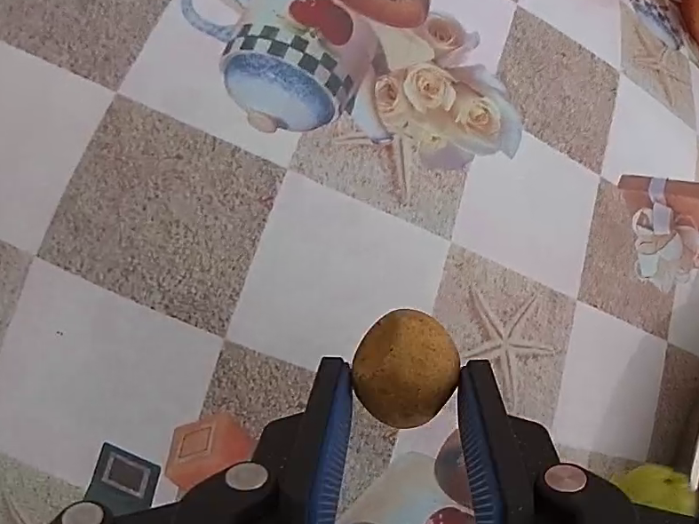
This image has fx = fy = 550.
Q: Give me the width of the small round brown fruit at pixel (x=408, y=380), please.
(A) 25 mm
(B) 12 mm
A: (A)
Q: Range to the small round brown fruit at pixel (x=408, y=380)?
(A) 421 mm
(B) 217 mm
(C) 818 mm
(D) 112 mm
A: (D)
